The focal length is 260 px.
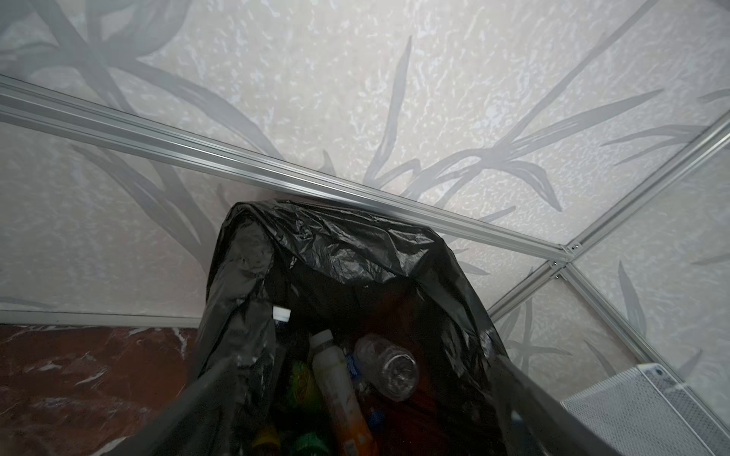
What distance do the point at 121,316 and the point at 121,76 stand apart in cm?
43.1

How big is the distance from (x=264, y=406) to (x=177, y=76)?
1.050ft

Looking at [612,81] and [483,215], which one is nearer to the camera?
[612,81]

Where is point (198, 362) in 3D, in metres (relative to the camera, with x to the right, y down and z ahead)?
(-0.109, 0.084, 0.170)

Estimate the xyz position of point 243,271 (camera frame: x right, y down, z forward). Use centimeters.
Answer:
(-10.3, 3.5, 22.0)

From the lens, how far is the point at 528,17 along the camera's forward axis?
0.313m

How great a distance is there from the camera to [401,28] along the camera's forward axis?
294 millimetres

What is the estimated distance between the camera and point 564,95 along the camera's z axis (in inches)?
15.36

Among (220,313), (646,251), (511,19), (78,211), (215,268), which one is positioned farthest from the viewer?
(646,251)

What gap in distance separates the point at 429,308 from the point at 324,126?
282mm

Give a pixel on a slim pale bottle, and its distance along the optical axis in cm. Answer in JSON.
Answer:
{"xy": [335, 379], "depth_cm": 36.6}

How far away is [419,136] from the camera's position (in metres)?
0.389

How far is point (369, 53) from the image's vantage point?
0.997 ft

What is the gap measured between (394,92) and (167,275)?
490 mm

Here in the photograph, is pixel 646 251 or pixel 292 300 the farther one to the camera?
pixel 646 251

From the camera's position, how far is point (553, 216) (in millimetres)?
579

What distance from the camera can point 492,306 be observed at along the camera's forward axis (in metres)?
0.821

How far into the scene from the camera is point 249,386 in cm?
17.3
